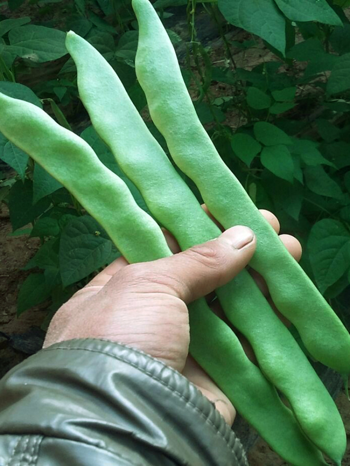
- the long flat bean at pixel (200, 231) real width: 23 millimetres
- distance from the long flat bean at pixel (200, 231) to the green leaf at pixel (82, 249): 117 millimetres
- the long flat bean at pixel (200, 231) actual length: 289 millimetres
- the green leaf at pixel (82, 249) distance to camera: 536 millimetres
